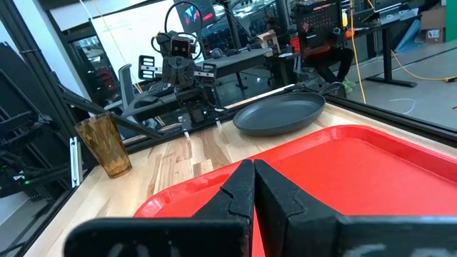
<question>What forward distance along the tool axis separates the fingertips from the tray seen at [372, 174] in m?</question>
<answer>0.207 m</answer>
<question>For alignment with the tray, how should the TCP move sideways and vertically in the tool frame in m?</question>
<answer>0.201 m to the right, 0.131 m down</answer>
